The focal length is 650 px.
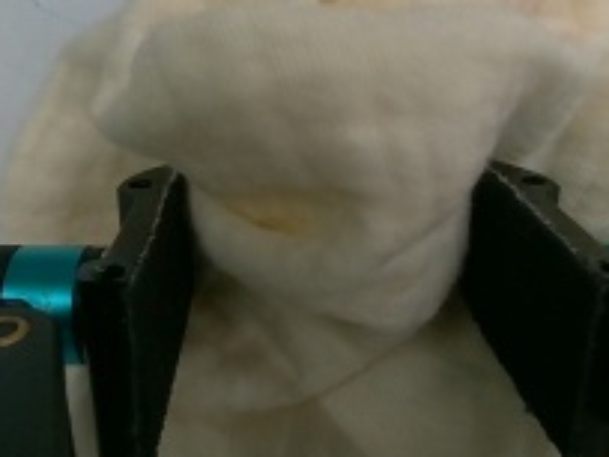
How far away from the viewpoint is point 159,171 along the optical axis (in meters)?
0.094

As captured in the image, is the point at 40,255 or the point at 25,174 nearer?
the point at 40,255

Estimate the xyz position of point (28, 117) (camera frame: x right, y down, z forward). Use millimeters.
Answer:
(-47, -19, 107)

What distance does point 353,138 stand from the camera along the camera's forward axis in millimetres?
82

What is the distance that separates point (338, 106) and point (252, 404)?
43 millimetres

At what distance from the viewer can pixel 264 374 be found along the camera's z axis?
0.305ft

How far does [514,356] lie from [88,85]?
0.078m

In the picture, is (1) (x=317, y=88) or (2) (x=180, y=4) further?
(2) (x=180, y=4)

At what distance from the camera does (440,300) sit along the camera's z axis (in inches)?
3.75

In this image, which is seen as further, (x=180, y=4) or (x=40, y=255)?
(x=180, y=4)

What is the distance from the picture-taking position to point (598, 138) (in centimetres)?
10.5

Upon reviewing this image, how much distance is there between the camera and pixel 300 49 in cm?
8.0

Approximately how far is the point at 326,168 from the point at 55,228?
43 mm

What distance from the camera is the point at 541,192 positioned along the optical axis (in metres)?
0.088

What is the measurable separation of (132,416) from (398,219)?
0.041 m

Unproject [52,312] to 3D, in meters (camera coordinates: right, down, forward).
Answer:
(-0.029, 0.009, 0.072)

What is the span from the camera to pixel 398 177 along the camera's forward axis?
0.084 m

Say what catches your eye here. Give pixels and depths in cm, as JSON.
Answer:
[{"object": "cloth", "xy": [332, 132], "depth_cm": 8.2}]
